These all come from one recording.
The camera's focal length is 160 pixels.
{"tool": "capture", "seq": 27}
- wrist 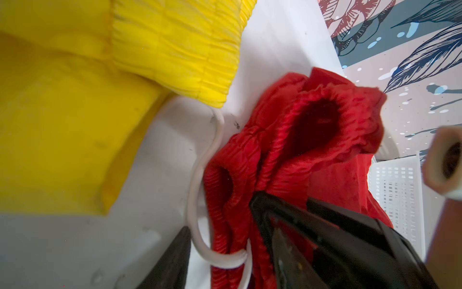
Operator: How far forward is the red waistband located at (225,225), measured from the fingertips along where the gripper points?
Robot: About 1.1 centimeters along the axis.
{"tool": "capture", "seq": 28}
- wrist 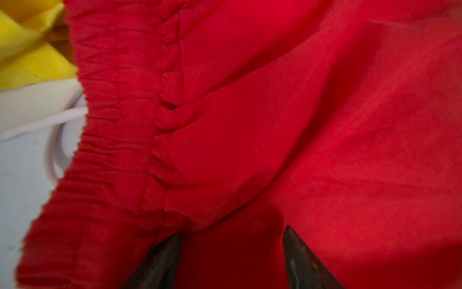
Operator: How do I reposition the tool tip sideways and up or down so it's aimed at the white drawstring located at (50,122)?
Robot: Slide 9.3 centimeters left and 5.8 centimeters up.
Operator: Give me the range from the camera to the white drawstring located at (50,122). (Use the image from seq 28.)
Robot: Looks like 8.5 centimeters.
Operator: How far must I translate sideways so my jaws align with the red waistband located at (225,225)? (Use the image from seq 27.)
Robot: 0.2 centimeters left, roughly.
